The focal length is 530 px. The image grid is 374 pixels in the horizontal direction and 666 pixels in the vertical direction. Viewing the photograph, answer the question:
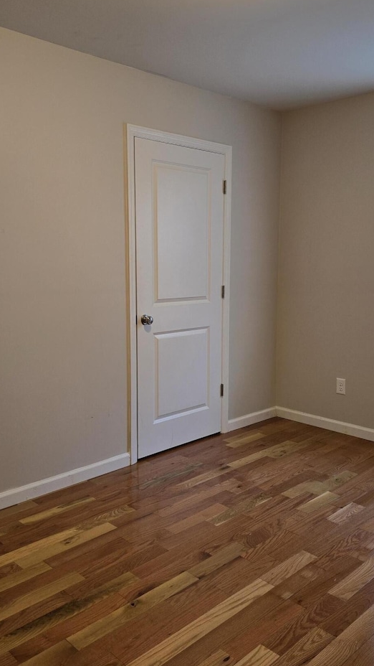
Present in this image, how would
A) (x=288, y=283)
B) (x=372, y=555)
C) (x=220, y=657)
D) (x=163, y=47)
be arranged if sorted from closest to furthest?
(x=220, y=657)
(x=372, y=555)
(x=163, y=47)
(x=288, y=283)

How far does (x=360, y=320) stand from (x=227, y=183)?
140 centimetres

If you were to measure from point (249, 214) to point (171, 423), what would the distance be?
5.57 ft

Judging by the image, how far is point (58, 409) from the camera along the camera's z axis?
301 cm

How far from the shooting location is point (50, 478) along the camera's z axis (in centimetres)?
302

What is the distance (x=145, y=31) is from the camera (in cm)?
263

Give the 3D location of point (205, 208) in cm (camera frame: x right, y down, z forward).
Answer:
(13, -87, 371)

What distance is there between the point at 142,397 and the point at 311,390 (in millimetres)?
1538

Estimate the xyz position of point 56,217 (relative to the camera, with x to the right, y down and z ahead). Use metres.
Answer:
(-0.71, -0.63, 2.90)

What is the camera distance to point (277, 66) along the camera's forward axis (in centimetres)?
311

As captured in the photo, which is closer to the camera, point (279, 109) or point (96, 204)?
point (96, 204)

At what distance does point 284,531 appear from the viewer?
2588 millimetres

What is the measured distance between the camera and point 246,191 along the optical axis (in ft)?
13.2

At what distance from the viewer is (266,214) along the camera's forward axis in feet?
13.9

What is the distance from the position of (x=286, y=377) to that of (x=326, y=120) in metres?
2.02

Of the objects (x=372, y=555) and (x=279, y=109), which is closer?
(x=372, y=555)

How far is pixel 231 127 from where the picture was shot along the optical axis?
12.6 feet

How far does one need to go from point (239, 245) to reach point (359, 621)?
2.71 m

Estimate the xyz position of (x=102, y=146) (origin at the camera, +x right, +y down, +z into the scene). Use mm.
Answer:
(-488, -1077, 3065)

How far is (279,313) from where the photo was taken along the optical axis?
4.43 metres

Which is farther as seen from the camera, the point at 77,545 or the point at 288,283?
the point at 288,283

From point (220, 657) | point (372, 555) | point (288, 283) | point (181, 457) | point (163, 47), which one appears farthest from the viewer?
point (288, 283)

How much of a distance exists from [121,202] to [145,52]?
818mm
